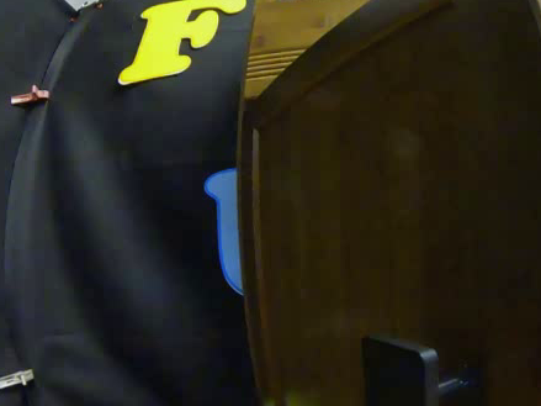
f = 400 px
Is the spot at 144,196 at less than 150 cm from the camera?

Yes.

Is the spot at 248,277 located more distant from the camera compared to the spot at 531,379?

Yes.

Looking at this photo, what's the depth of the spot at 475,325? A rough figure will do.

11 cm or so.

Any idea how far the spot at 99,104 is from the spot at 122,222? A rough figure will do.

Estimated: 33 cm.

